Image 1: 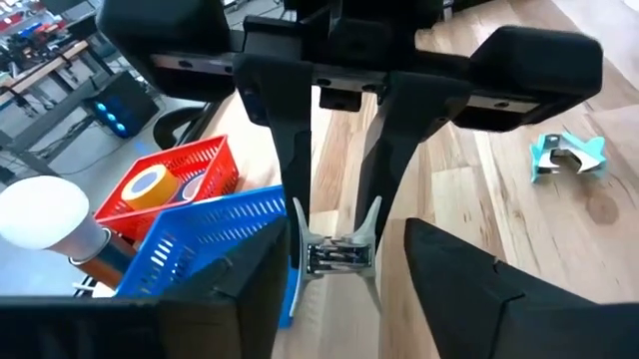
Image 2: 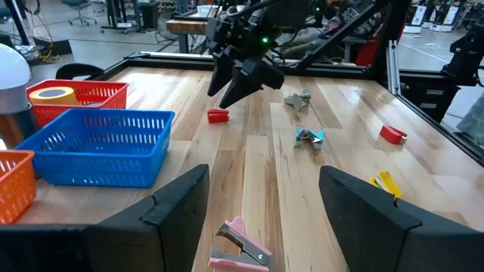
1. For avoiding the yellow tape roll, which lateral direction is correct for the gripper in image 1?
right
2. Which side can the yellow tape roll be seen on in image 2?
left
